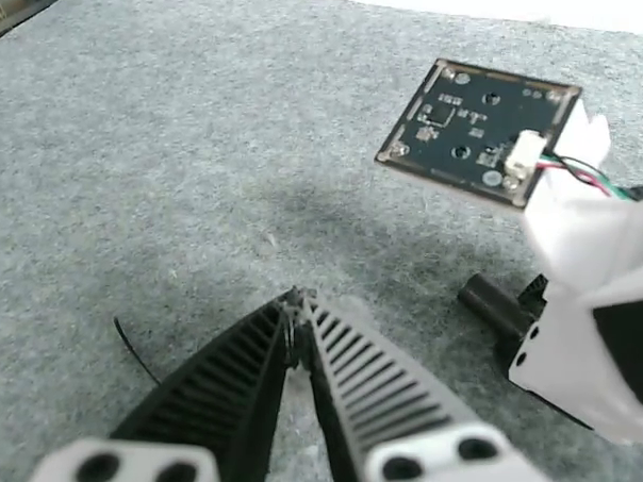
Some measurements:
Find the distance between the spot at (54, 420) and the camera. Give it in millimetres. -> 208 millimeters.
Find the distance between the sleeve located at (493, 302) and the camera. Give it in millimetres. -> 213 millimeters.
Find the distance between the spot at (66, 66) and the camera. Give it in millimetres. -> 400 millimeters.
